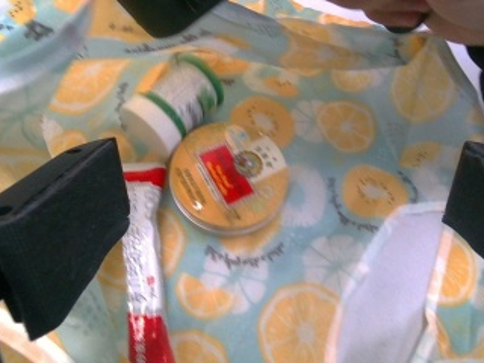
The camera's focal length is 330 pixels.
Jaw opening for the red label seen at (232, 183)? 0.6 inches.
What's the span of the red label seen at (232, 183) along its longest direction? 1.4 inches.
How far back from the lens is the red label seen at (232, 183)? 7.6 inches.
